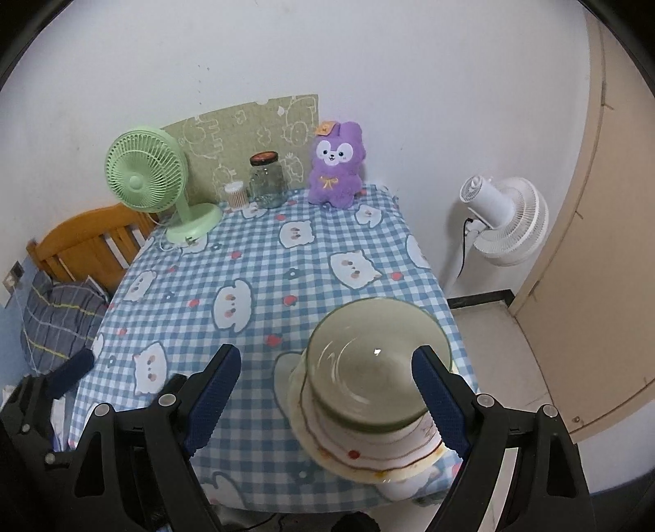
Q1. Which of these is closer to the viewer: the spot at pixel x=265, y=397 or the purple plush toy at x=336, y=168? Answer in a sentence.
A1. Of the spot at pixel x=265, y=397 and the purple plush toy at x=336, y=168, the camera is closer to the spot at pixel x=265, y=397.

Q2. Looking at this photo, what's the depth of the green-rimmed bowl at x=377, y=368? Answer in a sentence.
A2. The camera is separated from the green-rimmed bowl at x=377, y=368 by 21.9 centimeters.

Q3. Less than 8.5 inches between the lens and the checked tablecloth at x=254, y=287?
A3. No.

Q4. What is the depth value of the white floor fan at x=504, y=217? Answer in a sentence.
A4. Relative to the camera, the white floor fan at x=504, y=217 sits at a depth of 55.9 centimeters.

